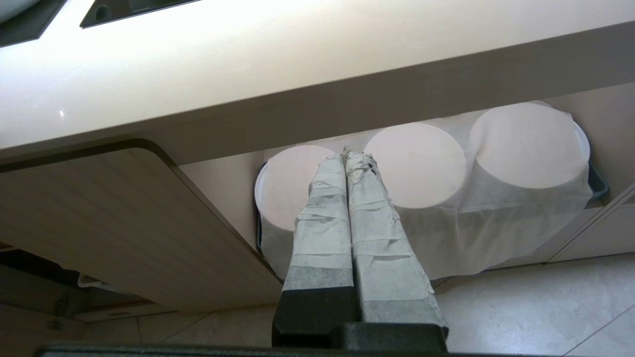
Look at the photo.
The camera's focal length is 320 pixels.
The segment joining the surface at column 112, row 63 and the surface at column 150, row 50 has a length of 57 mm.
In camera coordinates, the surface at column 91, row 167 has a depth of 418 mm.
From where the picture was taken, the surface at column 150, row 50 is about 449 mm away.
